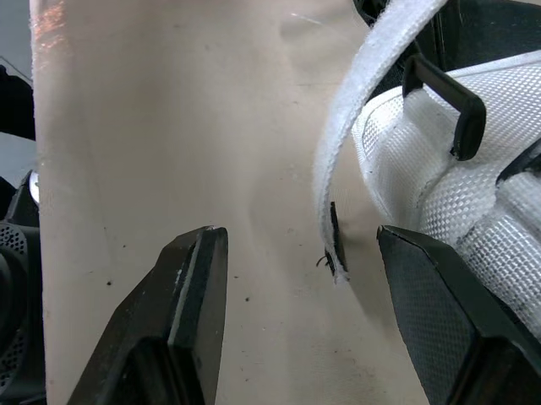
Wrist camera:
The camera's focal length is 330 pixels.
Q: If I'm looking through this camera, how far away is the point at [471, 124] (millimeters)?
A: 84mm.
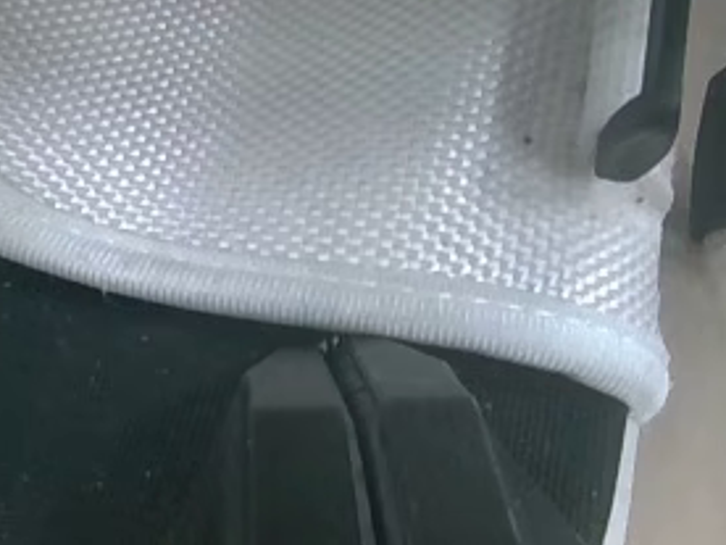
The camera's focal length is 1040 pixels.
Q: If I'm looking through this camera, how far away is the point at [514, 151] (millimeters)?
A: 107mm.
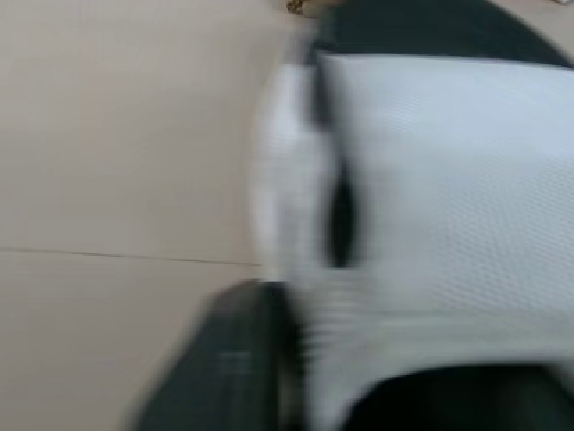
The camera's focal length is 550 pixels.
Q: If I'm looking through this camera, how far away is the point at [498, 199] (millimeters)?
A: 77mm.
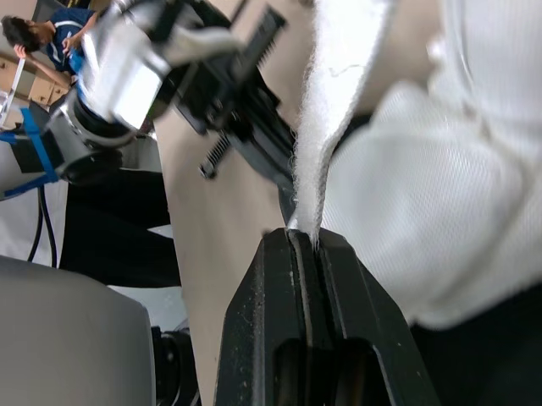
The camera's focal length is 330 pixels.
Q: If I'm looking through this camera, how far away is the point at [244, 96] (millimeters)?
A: 192mm.
